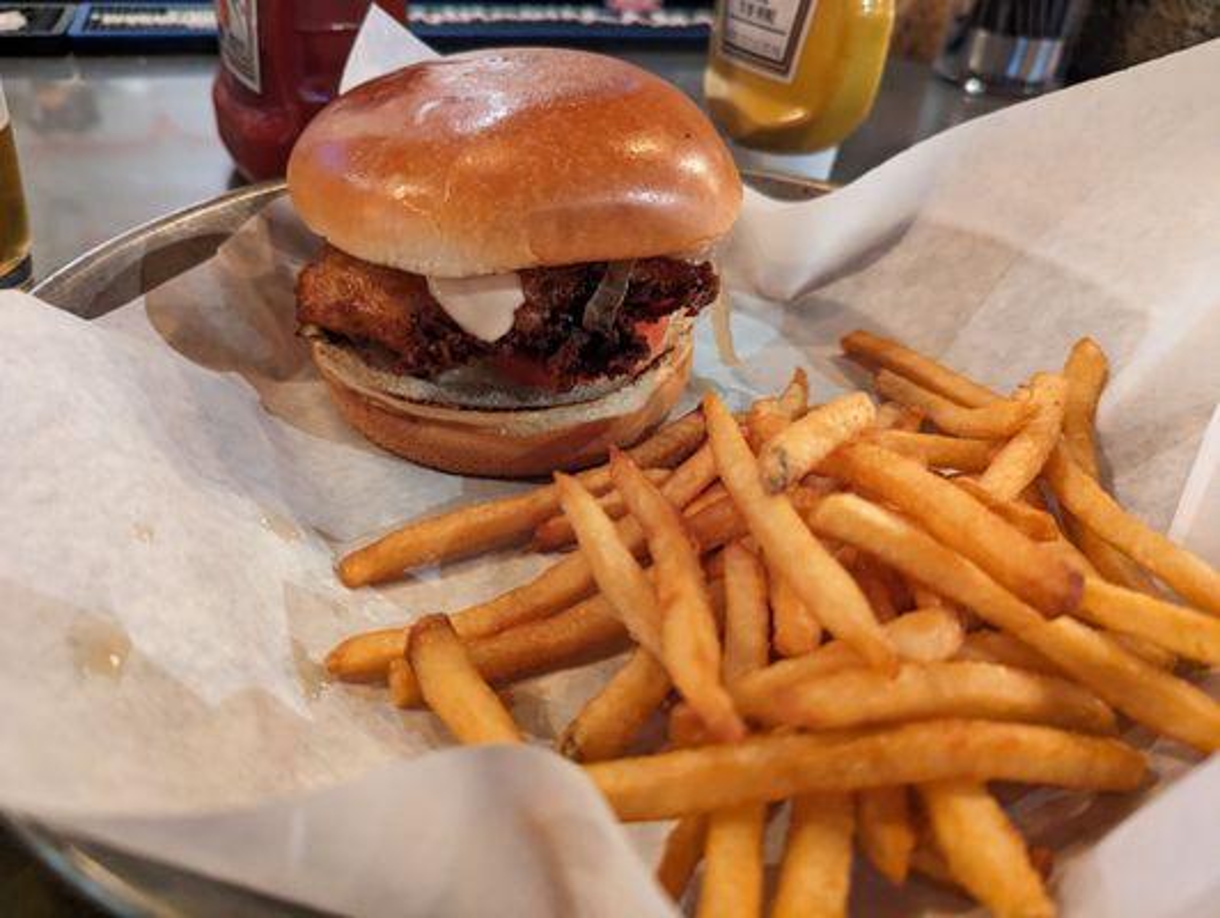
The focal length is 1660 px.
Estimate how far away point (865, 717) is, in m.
0.295
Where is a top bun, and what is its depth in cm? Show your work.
Position in the image: (514, 164)
Edge pixels: (290, 168), (730, 164)
Size in the image = √((730 − 290)² + (168 − 164)²) = 440 px
Physical size ≈ 10.5 cm
Distance from the camera = focal length × physical size / size in the image = 1660 × 10.5 / 440 = 39.6 cm
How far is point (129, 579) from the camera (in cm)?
33.8
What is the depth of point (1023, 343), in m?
0.439
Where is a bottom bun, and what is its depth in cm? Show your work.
Position in the image: (505, 428)
Edge pixels: (345, 418), (670, 409)
Size in the image = √((670 − 345)² + (418 − 409)²) = 325 px
Physical size ≈ 8.2 cm
Distance from the camera = focal length × physical size / size in the image = 1660 × 8.2 / 325 = 41.9 cm
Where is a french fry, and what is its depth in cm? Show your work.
Position in the image: (861, 767)
Edge pixels: (595, 781), (1131, 749)
Size in the image = √((1131 − 595)² + (781 − 749)²) = 537 px
Physical size ≈ 9.6 cm
Distance from the camera = focal length × physical size / size in the image = 1660 × 9.6 / 537 = 29.7 cm
